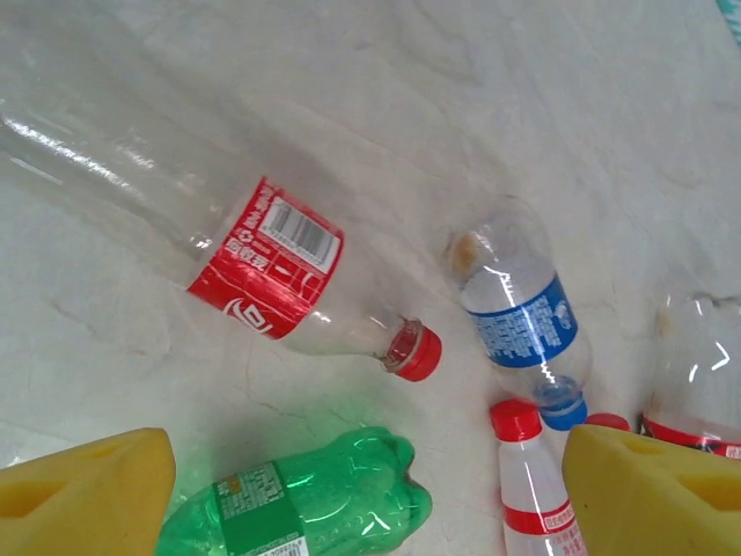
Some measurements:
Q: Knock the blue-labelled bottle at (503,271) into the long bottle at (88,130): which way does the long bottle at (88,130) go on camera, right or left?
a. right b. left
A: b.
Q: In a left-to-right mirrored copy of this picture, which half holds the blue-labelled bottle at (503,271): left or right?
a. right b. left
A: b.
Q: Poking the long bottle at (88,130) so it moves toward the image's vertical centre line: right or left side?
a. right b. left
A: b.
